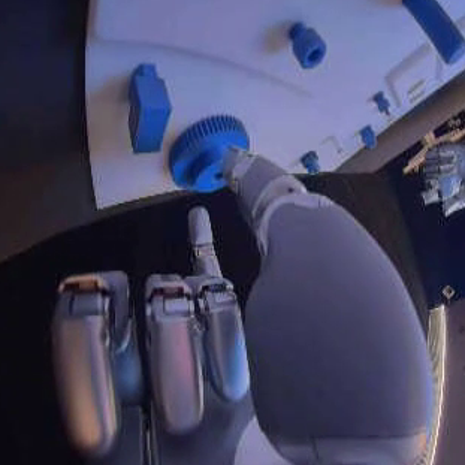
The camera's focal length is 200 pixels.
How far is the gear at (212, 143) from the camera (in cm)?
12.2
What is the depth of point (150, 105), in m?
0.060
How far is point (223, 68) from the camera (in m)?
0.080
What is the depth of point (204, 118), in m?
0.110
